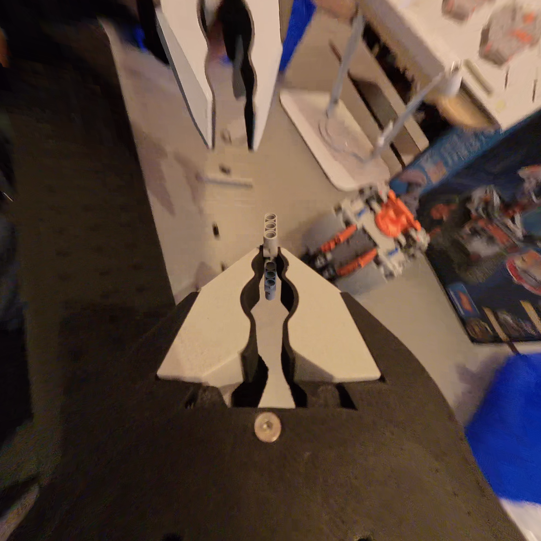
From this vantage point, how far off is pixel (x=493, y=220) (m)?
0.311
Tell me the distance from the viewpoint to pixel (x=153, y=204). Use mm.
250
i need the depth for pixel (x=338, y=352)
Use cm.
7.0
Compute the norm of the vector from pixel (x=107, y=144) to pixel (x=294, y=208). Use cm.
22.7
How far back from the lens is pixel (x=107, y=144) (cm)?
23.5
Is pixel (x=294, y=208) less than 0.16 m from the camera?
No
